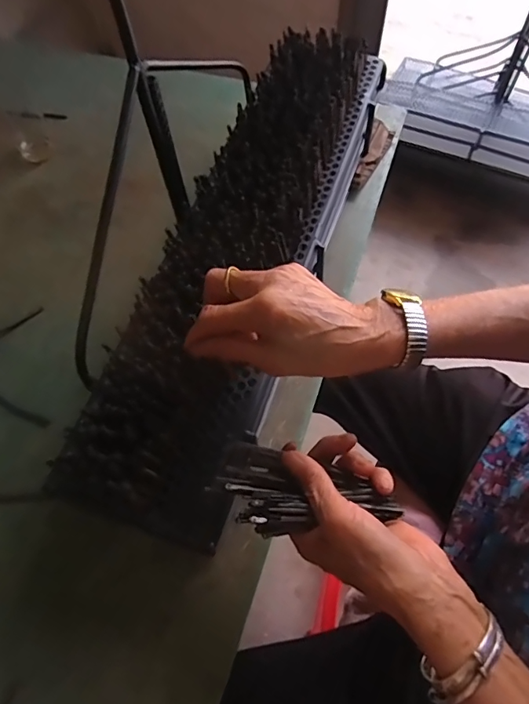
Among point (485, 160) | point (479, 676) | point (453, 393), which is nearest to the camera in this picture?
point (479, 676)

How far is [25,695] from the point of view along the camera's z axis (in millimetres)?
378

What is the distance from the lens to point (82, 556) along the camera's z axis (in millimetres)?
424

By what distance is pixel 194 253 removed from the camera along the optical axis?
1.430 ft

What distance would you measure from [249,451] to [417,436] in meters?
0.288

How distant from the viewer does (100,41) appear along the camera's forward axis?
1.583 meters

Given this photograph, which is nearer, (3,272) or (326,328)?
(326,328)

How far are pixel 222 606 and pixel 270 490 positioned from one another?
14.6 centimetres

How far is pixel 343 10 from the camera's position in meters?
1.334

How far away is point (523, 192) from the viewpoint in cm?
134.6

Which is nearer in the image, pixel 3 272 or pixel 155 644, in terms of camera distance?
pixel 155 644

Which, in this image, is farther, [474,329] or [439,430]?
[439,430]

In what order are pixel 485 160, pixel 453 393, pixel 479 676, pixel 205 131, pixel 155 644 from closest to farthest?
pixel 479 676 < pixel 155 644 < pixel 453 393 < pixel 205 131 < pixel 485 160

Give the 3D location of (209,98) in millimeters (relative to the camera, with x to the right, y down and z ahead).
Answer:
(-92, -427, 790)

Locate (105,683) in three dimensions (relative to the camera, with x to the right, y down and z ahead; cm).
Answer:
(-12.9, 27.0, 38.2)

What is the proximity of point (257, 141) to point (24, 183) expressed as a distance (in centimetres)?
35.1

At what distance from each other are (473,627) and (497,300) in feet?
0.727

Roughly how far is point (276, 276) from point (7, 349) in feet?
1.191

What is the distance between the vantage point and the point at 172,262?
435 mm

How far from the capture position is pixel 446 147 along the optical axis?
1.271m

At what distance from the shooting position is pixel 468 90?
1.360 metres

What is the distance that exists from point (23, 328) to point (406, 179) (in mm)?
1365

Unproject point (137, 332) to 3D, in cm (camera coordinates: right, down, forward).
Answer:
(-10.8, -1.6, 40.1)
